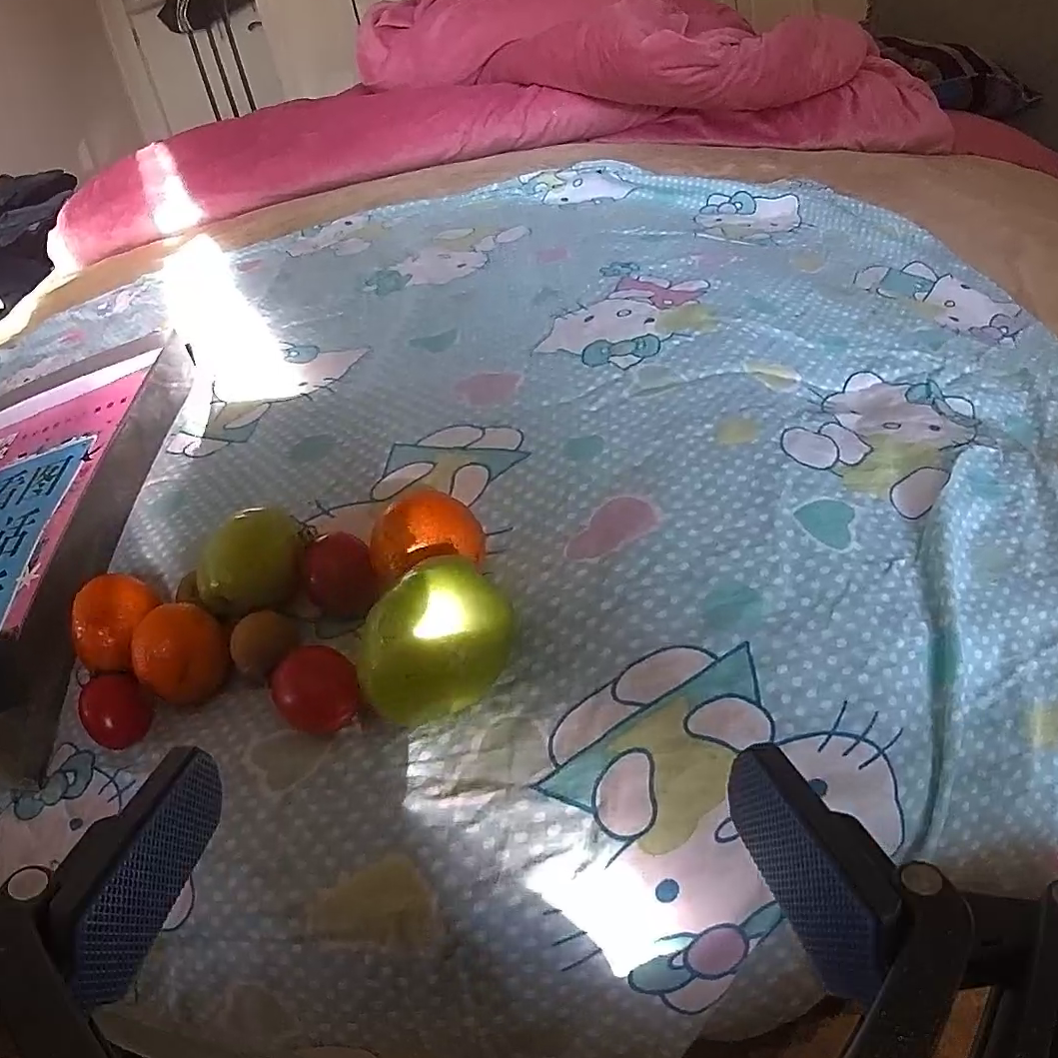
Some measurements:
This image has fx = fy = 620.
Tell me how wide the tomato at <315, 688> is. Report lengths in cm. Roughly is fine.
3 cm.

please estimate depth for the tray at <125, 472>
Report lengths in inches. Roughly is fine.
11 in.

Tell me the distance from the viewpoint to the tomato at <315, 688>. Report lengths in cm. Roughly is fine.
19 cm.

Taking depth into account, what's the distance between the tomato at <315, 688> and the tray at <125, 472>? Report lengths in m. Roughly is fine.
0.20 m.

